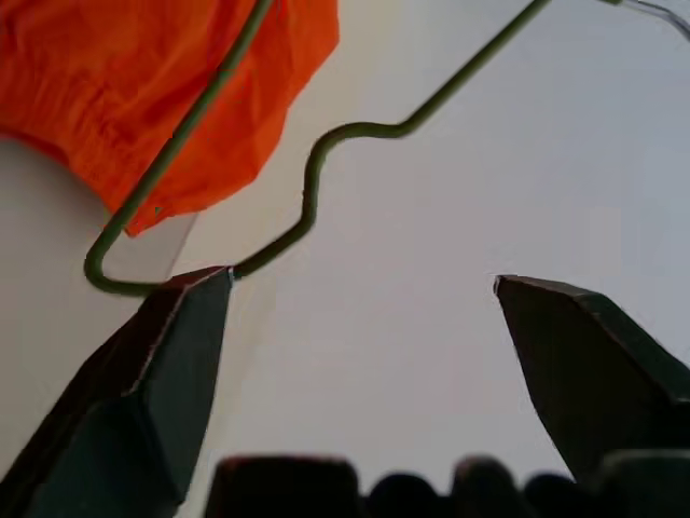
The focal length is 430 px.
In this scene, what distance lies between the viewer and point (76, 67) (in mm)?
194

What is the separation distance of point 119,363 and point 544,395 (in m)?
0.08

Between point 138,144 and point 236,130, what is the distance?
0.206 ft

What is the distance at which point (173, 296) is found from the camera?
7.4 cm

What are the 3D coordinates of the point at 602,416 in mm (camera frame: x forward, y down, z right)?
(67, 26, 42)

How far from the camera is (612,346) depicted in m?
0.07

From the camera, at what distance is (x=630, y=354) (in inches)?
2.47

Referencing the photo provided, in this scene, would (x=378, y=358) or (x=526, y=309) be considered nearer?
(x=526, y=309)

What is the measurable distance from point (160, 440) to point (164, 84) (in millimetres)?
204

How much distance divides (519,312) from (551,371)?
18 mm

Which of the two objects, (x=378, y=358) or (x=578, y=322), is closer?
(x=578, y=322)

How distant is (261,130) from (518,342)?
8.81 inches

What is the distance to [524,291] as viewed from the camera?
0.303 feet

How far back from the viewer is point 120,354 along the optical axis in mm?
64

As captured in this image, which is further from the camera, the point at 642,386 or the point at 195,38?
the point at 195,38

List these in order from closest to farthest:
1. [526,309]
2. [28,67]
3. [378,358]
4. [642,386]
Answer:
[642,386] < [526,309] < [28,67] < [378,358]

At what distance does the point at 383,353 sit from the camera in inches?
17.41

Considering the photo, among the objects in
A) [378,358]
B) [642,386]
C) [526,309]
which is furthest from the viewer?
[378,358]

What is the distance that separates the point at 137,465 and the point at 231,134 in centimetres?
22.9

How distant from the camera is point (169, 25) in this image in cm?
20.7

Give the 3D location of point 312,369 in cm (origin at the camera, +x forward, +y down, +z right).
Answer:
(42.3, 11.3, -2.6)

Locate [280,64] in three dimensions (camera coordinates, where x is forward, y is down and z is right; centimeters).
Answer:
(26.6, -12.0, -3.6)

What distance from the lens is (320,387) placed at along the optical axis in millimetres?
424
